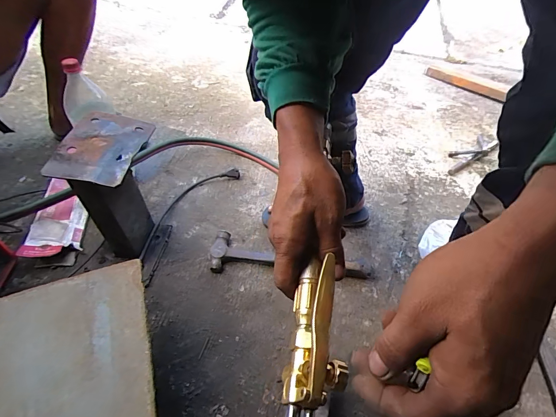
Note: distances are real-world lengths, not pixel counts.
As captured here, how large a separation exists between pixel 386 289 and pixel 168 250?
478 mm

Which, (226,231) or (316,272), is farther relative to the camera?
(226,231)

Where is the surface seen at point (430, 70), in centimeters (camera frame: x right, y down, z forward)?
(82.3, -74.4, 178.0)

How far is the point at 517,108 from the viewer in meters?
0.336

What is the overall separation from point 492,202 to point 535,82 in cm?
12.7

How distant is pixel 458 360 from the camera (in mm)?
160

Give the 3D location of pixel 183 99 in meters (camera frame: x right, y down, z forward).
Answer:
(-0.374, -0.428, 1.299)

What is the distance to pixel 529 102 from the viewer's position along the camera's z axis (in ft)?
1.062

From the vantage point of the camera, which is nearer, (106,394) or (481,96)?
(106,394)

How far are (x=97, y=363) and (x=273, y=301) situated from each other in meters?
0.321

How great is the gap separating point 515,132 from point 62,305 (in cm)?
63.5

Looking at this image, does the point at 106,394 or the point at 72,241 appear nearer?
the point at 106,394

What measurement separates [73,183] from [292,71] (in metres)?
0.438

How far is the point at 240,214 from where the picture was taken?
810mm

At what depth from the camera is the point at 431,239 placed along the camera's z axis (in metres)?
0.728

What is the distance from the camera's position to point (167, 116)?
119.7 centimetres

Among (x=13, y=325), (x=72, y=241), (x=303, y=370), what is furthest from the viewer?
(x=72, y=241)

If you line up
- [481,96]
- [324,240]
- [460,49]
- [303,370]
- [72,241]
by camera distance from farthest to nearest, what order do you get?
1. [460,49]
2. [481,96]
3. [72,241]
4. [324,240]
5. [303,370]

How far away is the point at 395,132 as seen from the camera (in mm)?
1202

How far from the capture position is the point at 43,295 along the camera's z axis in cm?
51.0

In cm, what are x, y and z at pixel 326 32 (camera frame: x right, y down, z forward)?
(4.9, -17.9, 33.6)

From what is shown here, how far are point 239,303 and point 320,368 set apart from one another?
0.443m

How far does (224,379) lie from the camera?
0.570m
